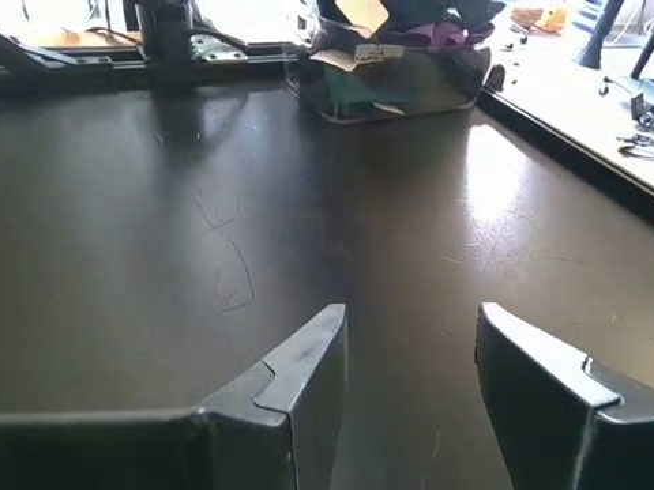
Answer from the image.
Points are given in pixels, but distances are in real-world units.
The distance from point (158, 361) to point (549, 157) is 463 millimetres.
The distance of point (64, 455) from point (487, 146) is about 525 millimetres.
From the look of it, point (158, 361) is 253 millimetres from the camera.
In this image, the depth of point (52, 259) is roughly 304 millimetres.
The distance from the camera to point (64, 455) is 39 millimetres.
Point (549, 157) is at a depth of 500 millimetres.
